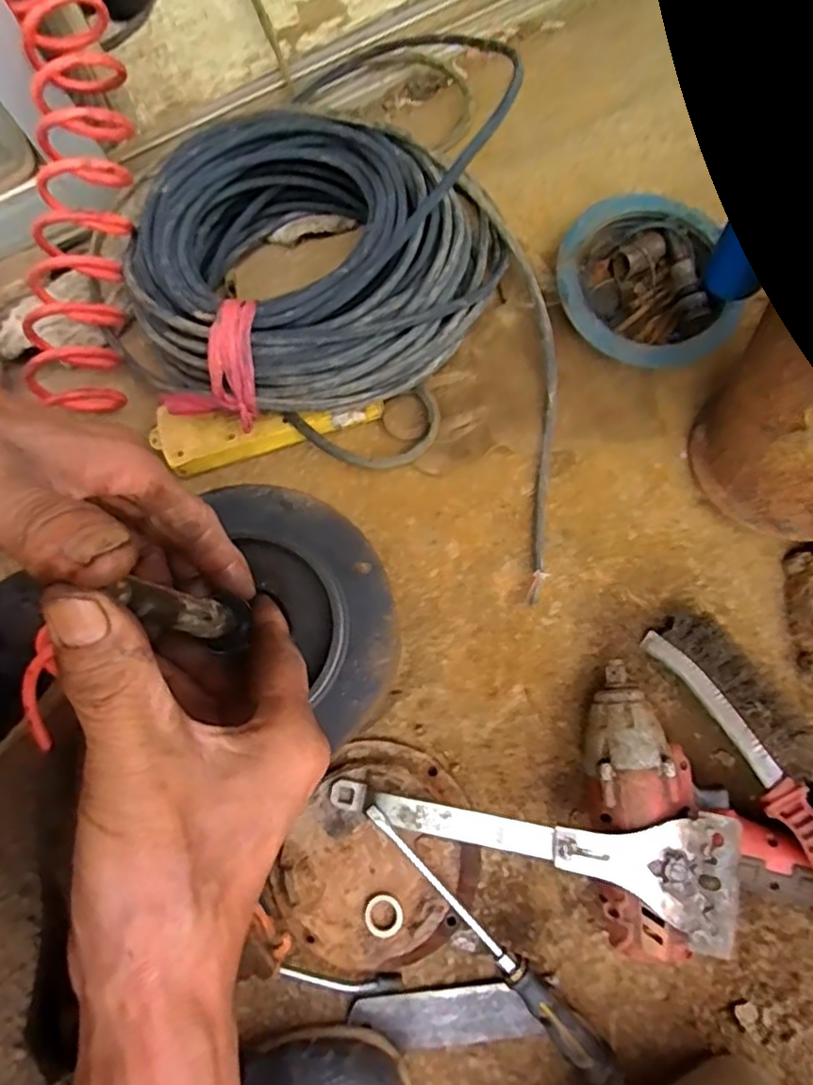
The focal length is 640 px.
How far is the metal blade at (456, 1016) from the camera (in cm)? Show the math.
Opposite edges: (349, 1024), (524, 1003)
Physical span ≈ 12.4 cm
Span in pixels = √((524 − 349)² + (1024 − 1003)²) = 176 px
Distance from the camera = focal length × physical span ÷ span in pixels = 640 × 12.4 ÷ 176 = 45.1 cm
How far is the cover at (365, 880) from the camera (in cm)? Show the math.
Opposite edges: (371, 737), (371, 982)
Physical span ≈ 17.4 cm
Span in pixels = 982 − 737 = 245 px
Distance from the camera = focal length × physical span ÷ span in pixels = 640 × 17.4 ÷ 245 = 45.5 cm
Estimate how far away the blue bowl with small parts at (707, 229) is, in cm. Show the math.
Opposite edges: (559, 302), (745, 302)
Physical span ≈ 15.4 cm
Span in pixels = 745 − 559 = 186 px
Distance from the camera = focal length × physical span ÷ span in pixels = 640 × 15.4 ÷ 186 = 53.0 cm
